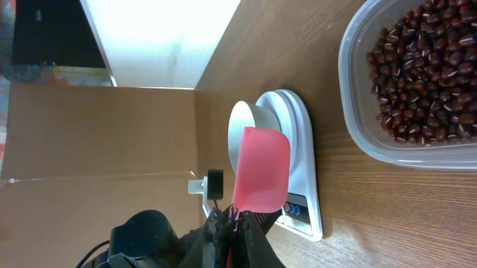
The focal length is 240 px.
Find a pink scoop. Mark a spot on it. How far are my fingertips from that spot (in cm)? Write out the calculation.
Where the fingertips would meet: pixel (235, 222), depth ~ 9.5 cm
Pink scoop: pixel (261, 190), depth ~ 10.6 cm
Forward = object depth - fingertip depth = 10.6 - 9.5 = 1.1 cm
Right of the fingertips ~ 1.1 cm
Down from the fingertips ~ -1.0 cm
Total distance = sqrt(forward**2 + right**2 + down**2) = sqrt(1.1**2 + 1.1**2 + (-1.0)**2) = 1.8 cm
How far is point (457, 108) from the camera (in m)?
0.141
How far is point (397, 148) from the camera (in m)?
0.158
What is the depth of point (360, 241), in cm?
26.5
